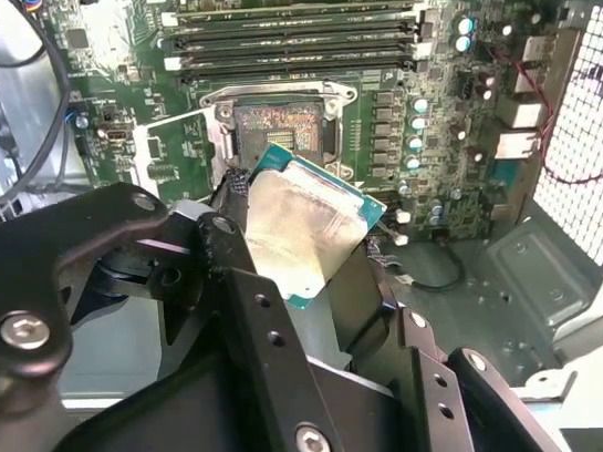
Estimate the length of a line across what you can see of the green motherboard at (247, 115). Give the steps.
Actual size ≈ 28.2 cm
Opposite edges: (73, 115), (494, 115)
Size in pixels = 494 − 73 = 421 px
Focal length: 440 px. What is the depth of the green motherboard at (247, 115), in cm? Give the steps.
Depth = focal length × actual size ÷ size in pixels = 440 × 28.2 ÷ 421 = 29.5 cm
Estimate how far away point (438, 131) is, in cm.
29.7
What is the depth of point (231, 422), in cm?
6.7
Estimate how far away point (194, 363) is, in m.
0.076
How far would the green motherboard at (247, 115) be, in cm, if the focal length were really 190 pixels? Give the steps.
Depth = focal length × actual size ÷ size in pixels = 190 × 28.2 ÷ 421 = 12.7 cm
